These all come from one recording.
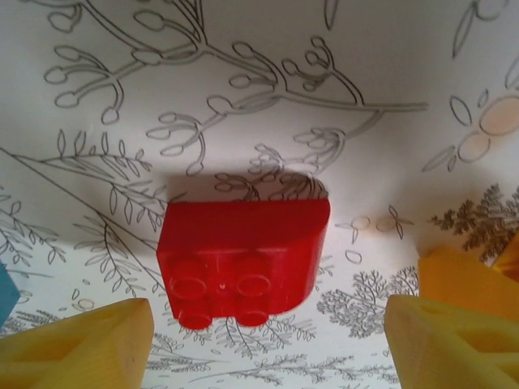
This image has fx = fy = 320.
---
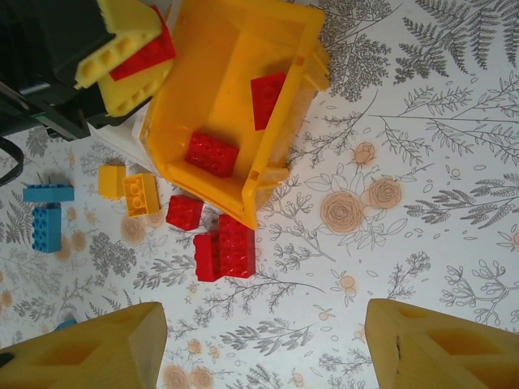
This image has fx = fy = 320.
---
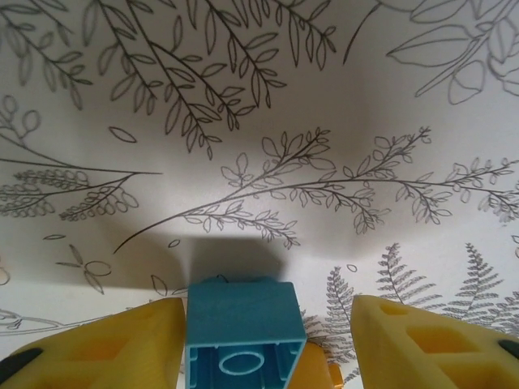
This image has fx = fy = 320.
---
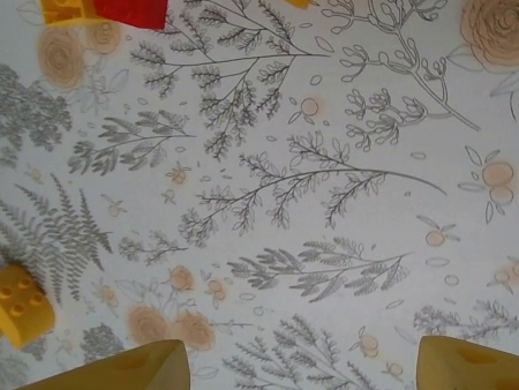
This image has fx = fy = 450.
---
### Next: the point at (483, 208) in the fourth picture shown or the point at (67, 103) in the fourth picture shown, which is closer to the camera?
The point at (483, 208) in the fourth picture shown.

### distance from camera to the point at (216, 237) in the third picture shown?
About 8.9 centimeters.

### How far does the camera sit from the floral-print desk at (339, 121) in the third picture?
About 7.3 centimeters.

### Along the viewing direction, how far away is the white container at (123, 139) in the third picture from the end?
About 33.9 centimeters.

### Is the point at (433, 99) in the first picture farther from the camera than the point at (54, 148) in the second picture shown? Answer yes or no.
No.

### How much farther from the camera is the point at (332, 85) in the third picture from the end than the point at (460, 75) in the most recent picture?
10.0 centimeters.

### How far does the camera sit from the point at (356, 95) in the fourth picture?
About 21.2 centimeters.

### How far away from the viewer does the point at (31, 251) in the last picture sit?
About 36.9 centimeters.

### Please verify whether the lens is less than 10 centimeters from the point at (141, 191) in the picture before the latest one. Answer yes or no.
Yes.

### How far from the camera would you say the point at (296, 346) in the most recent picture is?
About 27.2 centimeters.

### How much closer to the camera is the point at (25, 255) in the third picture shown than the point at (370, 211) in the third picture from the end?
19.8 centimeters.

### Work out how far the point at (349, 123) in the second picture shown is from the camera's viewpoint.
About 28.5 centimeters.

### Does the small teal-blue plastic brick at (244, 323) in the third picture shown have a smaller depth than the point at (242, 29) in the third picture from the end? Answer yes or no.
Yes.

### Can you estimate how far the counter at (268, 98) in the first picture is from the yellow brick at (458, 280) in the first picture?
About 8.2 centimeters.

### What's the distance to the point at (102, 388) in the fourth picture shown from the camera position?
About 7.4 centimeters.

